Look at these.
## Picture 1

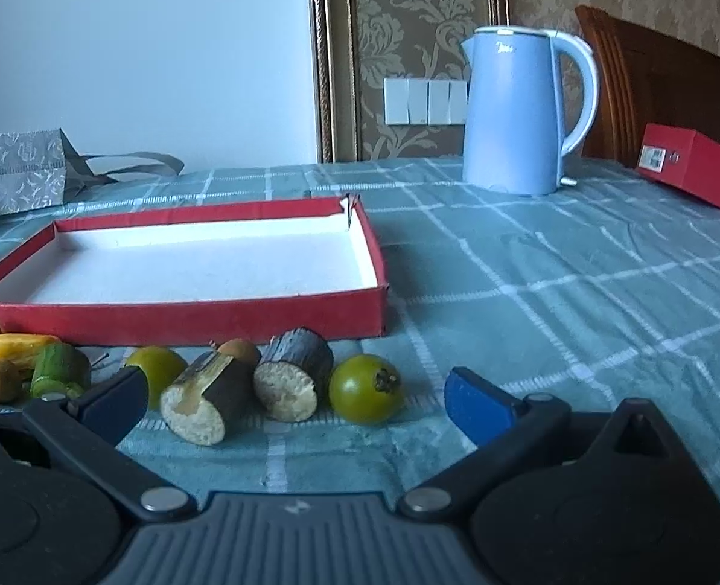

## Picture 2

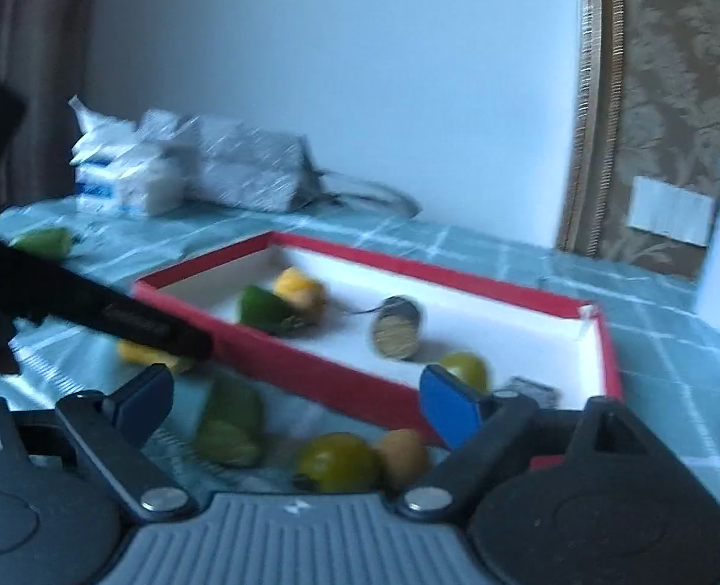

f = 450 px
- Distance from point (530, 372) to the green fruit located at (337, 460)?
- Roughly 18.6 cm in a straight line.
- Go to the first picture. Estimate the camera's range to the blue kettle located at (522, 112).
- The camera is 54.6 cm from the blue kettle located at (522, 112).
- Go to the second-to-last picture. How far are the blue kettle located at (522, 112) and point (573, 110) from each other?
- Around 46.5 cm, point to point.
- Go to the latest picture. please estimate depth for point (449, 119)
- About 77.1 cm.
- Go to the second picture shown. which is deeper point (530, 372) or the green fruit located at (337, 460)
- The farther one is point (530, 372).
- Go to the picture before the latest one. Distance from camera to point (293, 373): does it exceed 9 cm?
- yes
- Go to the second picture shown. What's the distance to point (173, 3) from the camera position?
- About 86.0 cm from the camera.
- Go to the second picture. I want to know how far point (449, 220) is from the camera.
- Maybe 82.7 cm.
